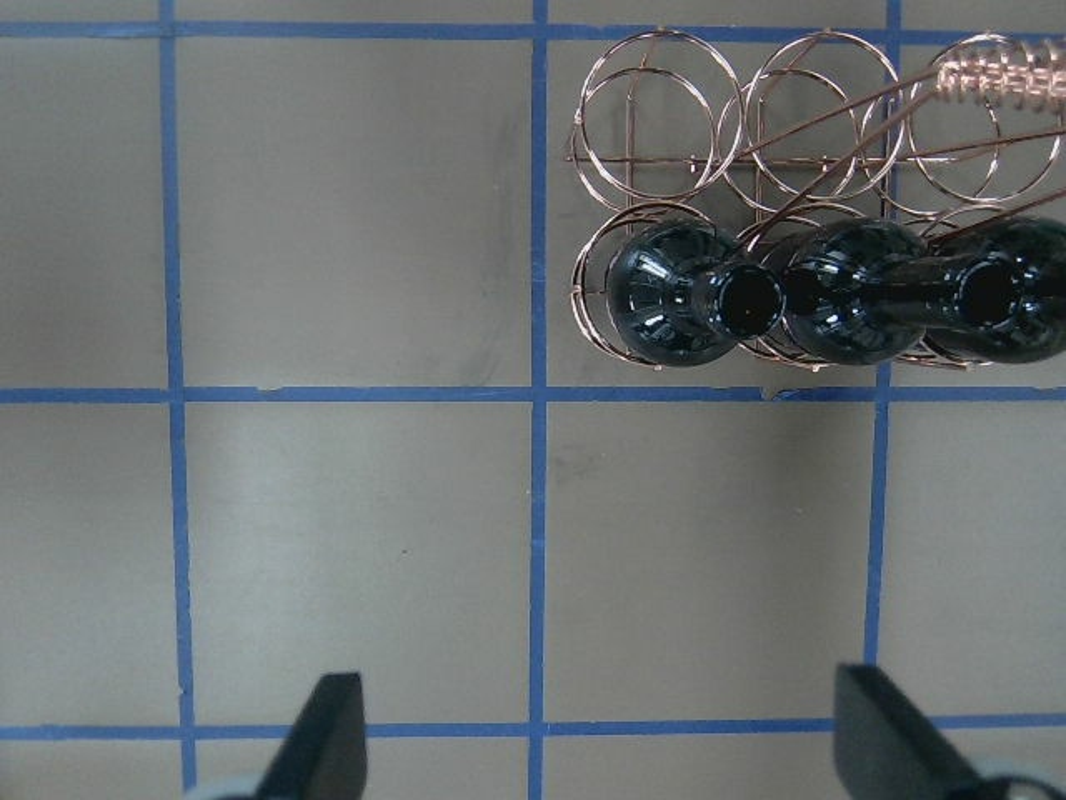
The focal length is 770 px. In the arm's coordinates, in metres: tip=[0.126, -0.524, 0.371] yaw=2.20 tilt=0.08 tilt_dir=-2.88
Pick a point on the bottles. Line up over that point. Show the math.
Bottles: pixel (693, 295)
Where the gripper would land: (540, 466)
Offset right in the picture ≈ 0.057 m
Offset up in the picture ≈ 0.093 m
Picture right, in the arm's axes = (cos(yaw), sin(yaw)) = (cos(2.20), sin(2.20)) = (-0.589, 0.808)
Picture up, in the arm's axes = (-sin(yaw), cos(yaw)) = (-0.808, -0.589)
Move = offset right * picture right + offset up * picture up = 0.057 * (-0.589, 0.808) + 0.093 * (-0.808, -0.589) = (-0.109, -0.009) m
Goal = tip + move = (0.126, -0.524) + (-0.109, -0.009) = (0.017, -0.533) m
Length of the move = sqrt((-0.109)^2 + (-0.009)^2) = 0.109 m
Lined up already (within 0.02 m)? 0.109 >= 0.02, so no
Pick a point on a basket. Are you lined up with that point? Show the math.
Basket: pixel (652, 109)
Where the gripper would land: (540, 466)
Offset right in the picture ≈ 0.078 m
Offset up in the picture ≈ 0.239 m
Picture right, in the arm's axes = (cos(yaw), sin(yaw)) = (cos(2.20), sin(2.20)) = (-0.589, 0.808)
Picture up, in the arm's axes = (-sin(yaw), cos(yaw)) = (-0.808, -0.589)
Move = offset right * picture right + offset up * picture up = 0.078 * (-0.589, 0.808) + 0.239 * (-0.808, -0.589) = (-0.239, -0.078) m
Goal = tip + move = (0.126, -0.524) + (-0.239, -0.078) = (-0.113, -0.602) m
Length of the move = sqrt((-0.239)^2 + (-0.078)^2) = 0.251 m
Lined up (within 0.02 m)? 0.251 >= 0.02, so no
